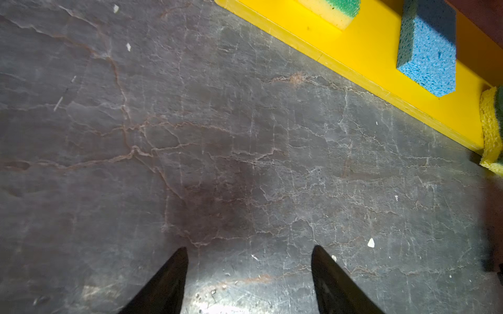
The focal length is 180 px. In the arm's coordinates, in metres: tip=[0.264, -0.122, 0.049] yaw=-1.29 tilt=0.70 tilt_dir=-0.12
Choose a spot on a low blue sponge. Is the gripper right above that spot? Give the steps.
Low blue sponge: pixel (427, 46)
Where the gripper would land: (230, 237)
Error right in the picture ≈ 0.222 m
Error up in the picture ≈ 0.185 m
Picture right, in the arm's axes = (cos(yaw), sin(yaw)) = (cos(-1.29), sin(-1.29)) = (0.277, -0.961)
Picture up, in the arm's axes = (-sin(yaw), cos(yaw)) = (0.961, 0.277)
Move = error right × picture right + error up × picture up = 0.222 × (0.277, -0.961) + 0.185 × (0.961, 0.277) = (0.239, -0.162) m
New position = tip + move = (0.264, -0.122) + (0.239, -0.162) = (0.503, -0.284) m
Distance to move = √(0.239² + (-0.162)²) = 0.289 m
Lined up (within 0.02 m)? 0.289 ≥ 0.02, so no
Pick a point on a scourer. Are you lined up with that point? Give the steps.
Scourer: pixel (338, 12)
Where the gripper would land: (230, 237)
Error right in the picture ≈ 0.097 m
Error up in the picture ≈ 0.189 m
Picture right, in the arm's axes = (cos(yaw), sin(yaw)) = (cos(-1.29), sin(-1.29)) = (0.277, -0.961)
Picture up, in the arm's axes = (-sin(yaw), cos(yaw)) = (0.961, 0.277)
Move = error right × picture right + error up × picture up = 0.097 × (0.277, -0.961) + 0.189 × (0.961, 0.277) = (0.208, -0.041) m
New position = tip + move = (0.264, -0.122) + (0.208, -0.041) = (0.472, -0.163) m
Distance to move = √(0.208² + (-0.041)²) = 0.212 m
Lined up (within 0.02 m)? 0.212 ≥ 0.02, so no
